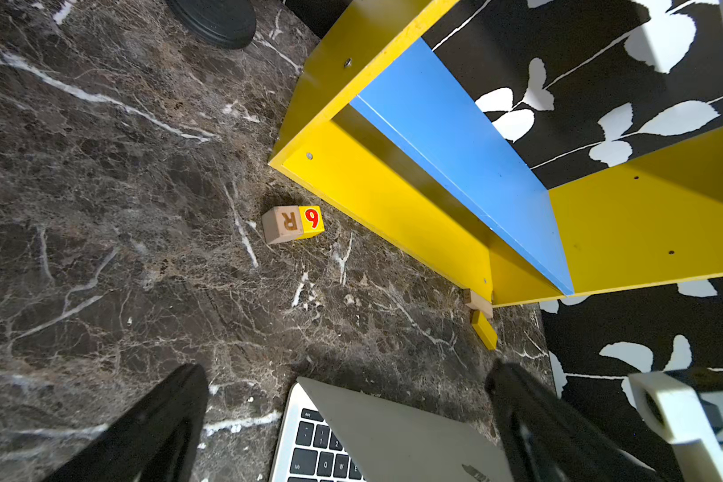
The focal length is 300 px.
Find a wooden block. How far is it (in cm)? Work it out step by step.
Pixel: (481, 324)
Edge pixels: (472, 311), (496, 347)
Span in pixels = sqrt((496 - 472)^2 + (347 - 311)^2) = 43 px
Actual span ≈ 7.4 cm
Distance = focal length * actual span / span in pixels = 300 * 7.4 / 43 = 51.6 cm
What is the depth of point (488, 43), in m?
0.506
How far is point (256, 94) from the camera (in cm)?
36.8
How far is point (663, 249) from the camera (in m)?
0.429
